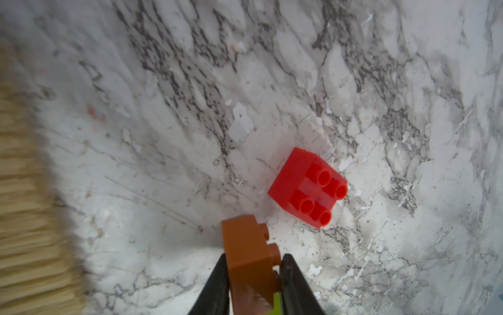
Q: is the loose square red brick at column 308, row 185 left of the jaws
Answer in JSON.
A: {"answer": false}
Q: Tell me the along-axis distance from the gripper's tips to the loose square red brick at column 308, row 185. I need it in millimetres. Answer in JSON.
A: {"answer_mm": 12}
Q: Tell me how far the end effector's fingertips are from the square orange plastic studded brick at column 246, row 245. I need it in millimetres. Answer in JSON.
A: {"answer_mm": 20}
